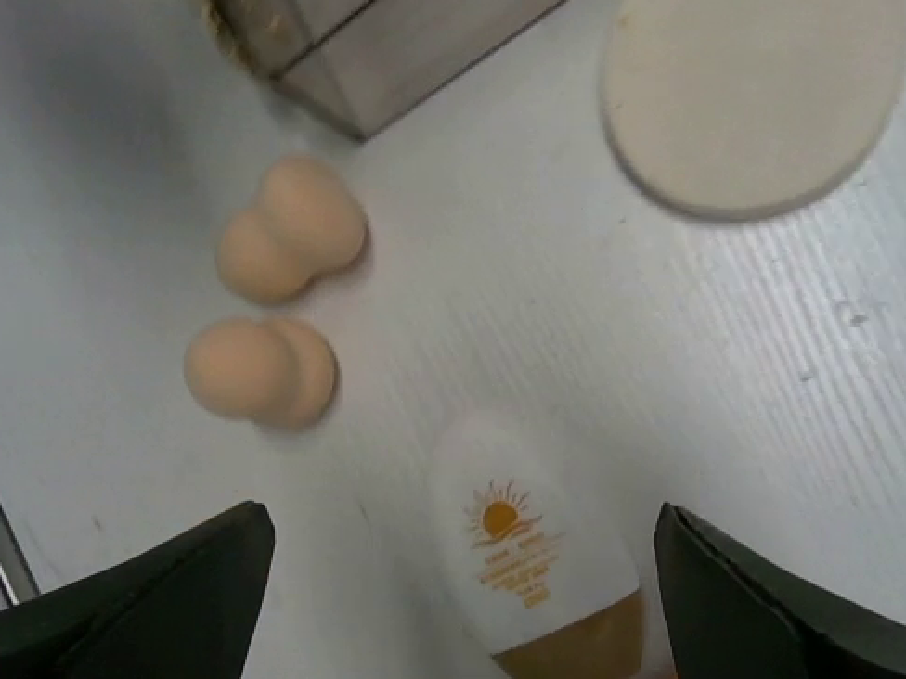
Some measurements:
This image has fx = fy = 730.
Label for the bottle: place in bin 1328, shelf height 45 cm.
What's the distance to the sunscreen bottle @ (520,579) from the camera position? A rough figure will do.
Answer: 9 in
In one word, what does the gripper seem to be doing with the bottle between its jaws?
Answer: Grasping
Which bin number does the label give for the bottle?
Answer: Bin 1328
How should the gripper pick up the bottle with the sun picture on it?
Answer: Close the jaws gently around its sides so it is held firmly without being squeezed hard.
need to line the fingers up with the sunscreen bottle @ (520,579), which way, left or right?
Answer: Right
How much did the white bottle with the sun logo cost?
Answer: I can't tell the price of the bottle from this photo.
